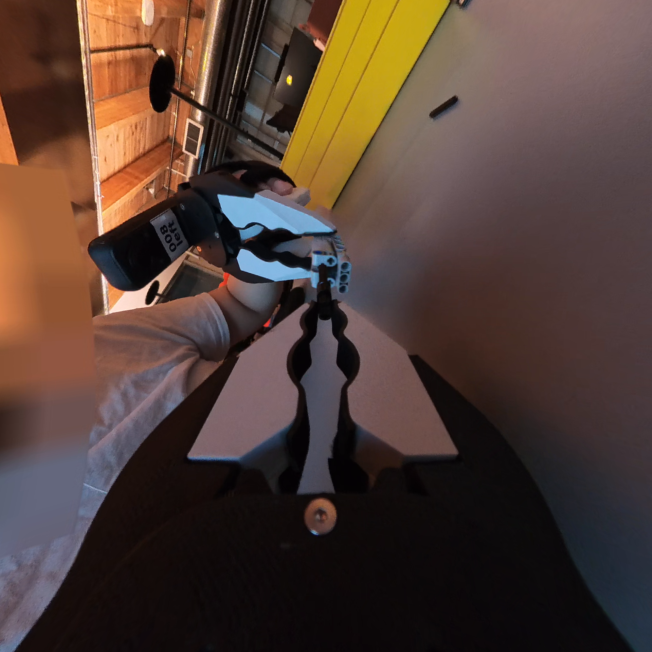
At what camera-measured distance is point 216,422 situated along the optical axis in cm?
7.2

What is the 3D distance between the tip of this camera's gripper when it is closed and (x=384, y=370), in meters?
0.073

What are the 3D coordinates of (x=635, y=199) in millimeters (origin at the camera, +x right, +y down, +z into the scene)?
(92, -38, 82)

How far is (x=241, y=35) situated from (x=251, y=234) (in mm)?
7058

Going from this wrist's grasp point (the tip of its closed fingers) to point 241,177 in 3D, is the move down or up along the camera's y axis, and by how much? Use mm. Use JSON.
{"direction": "up", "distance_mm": 105}

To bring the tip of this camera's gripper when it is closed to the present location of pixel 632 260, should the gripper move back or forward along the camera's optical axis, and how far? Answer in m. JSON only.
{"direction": "back", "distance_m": 0.076}

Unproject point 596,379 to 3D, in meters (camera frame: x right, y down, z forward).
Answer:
(0.074, 0.015, 0.075)

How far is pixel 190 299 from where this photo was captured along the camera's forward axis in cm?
49.3

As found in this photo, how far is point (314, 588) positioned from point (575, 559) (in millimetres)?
69

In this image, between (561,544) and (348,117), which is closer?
(561,544)

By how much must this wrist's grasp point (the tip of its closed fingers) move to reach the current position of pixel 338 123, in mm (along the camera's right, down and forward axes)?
(18, -261, 217)

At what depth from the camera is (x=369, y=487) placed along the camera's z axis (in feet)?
0.447

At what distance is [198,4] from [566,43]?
7453 mm

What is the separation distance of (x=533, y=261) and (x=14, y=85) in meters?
3.691

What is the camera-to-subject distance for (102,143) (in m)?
4.142

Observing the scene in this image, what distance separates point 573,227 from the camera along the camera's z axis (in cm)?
9.5

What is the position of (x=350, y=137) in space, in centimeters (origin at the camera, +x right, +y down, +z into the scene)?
(3.5, -26.4, 38.4)

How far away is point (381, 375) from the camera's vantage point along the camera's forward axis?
87mm

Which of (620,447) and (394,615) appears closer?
(394,615)

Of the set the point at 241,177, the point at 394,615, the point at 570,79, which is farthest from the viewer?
the point at 241,177

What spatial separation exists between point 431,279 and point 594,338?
84 mm

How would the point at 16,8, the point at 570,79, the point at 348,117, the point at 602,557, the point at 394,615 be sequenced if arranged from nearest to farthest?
the point at 394,615
the point at 602,557
the point at 570,79
the point at 348,117
the point at 16,8

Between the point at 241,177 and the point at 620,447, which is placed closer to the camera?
the point at 620,447

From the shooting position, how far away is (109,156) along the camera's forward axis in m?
4.469

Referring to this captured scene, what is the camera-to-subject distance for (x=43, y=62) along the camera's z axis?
2.029 metres

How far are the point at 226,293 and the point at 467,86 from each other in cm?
43.8

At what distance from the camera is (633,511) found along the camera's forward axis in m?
0.061
